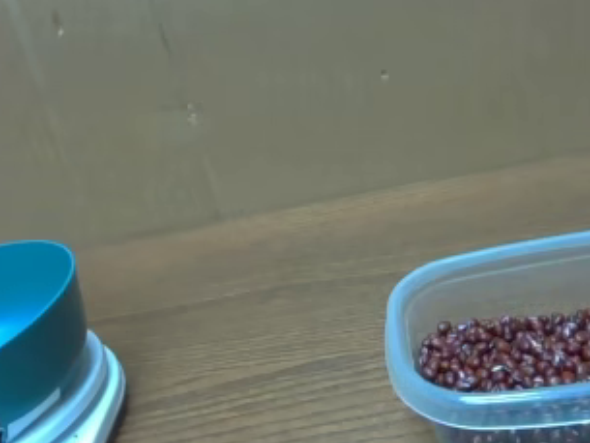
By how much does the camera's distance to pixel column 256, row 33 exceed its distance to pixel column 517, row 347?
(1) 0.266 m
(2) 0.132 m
(1) 0.266 m
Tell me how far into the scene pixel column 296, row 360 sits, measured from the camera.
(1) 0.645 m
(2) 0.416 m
(2) 0.416 m
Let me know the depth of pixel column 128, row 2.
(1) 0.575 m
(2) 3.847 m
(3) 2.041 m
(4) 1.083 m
(1) 0.575 m
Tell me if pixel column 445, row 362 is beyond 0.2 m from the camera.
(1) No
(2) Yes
(2) Yes
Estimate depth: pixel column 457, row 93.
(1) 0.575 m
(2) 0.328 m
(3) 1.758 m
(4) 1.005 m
(1) 0.575 m
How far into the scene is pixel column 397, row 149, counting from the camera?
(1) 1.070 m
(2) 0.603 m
(2) 0.603 m
